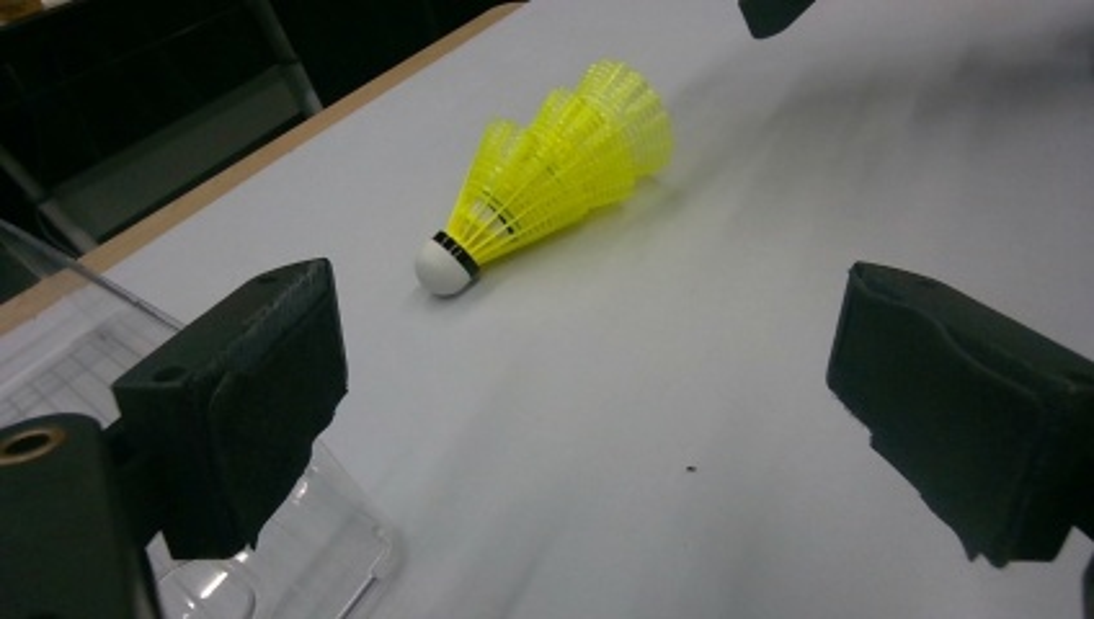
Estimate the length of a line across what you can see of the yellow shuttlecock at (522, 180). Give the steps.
Real span ≈ 12.0 cm
Edges: (447, 224), (659, 102)
Span in pixels = sqrt((659 - 447)^2 + (224 - 102)^2) = 245 px
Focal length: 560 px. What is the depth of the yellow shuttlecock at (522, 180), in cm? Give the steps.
Distance from the camera = focal length * real span / span in pixels = 560 * 12.0 / 245 = 27.4 cm
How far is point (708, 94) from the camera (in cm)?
36.9
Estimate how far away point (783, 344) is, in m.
0.21
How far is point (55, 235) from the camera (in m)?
1.35
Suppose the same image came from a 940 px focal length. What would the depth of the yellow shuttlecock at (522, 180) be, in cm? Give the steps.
Distance from the camera = focal length * real span / span in pixels = 940 * 12.0 / 245 = 46.0 cm
